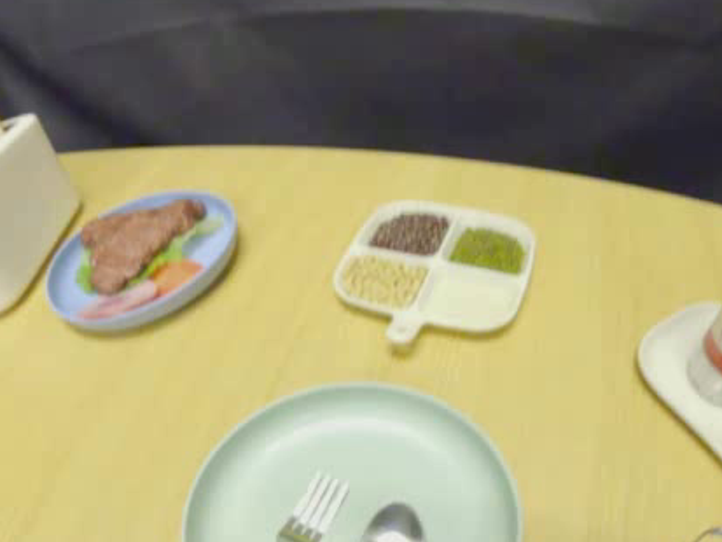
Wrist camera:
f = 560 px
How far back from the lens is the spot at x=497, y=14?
61.6 centimeters
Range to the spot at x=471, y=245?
50.6 centimeters
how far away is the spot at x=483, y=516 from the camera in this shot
28.9 centimeters
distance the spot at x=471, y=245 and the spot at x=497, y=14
36.9 centimeters
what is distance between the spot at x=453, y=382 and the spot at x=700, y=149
55.5 centimeters
